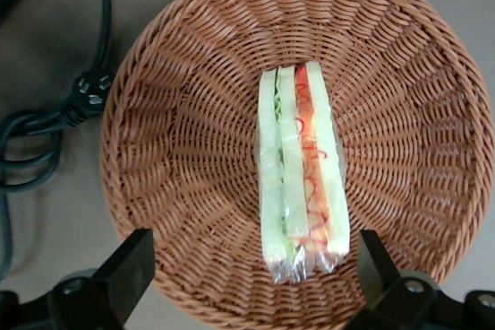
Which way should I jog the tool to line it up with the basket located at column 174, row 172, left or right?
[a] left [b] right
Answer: [a]
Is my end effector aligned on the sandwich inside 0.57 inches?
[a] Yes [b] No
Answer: [b]
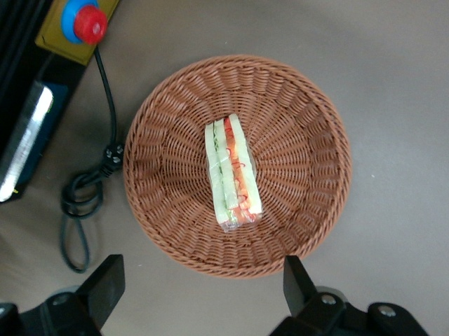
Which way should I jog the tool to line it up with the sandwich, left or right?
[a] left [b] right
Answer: [b]
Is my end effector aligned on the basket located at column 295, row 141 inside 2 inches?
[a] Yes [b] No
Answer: [b]
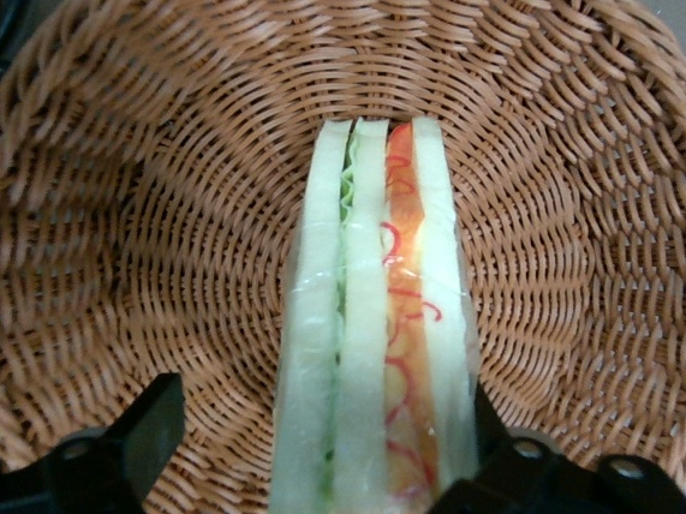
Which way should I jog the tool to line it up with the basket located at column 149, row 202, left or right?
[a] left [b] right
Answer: [a]
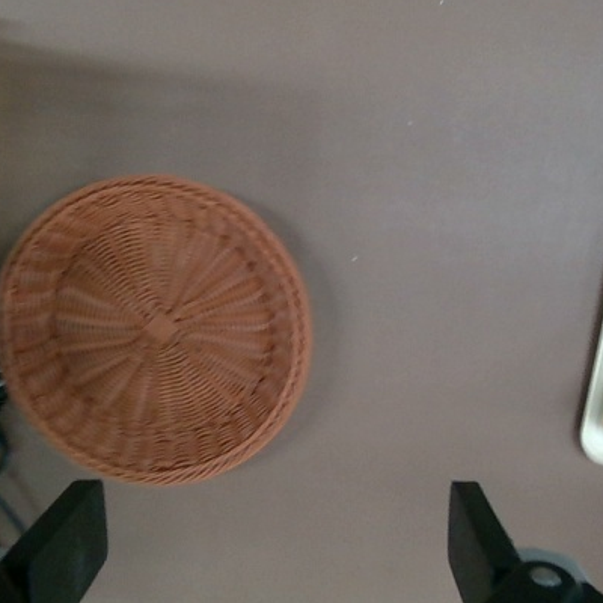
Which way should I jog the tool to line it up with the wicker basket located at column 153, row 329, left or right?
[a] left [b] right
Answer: [a]
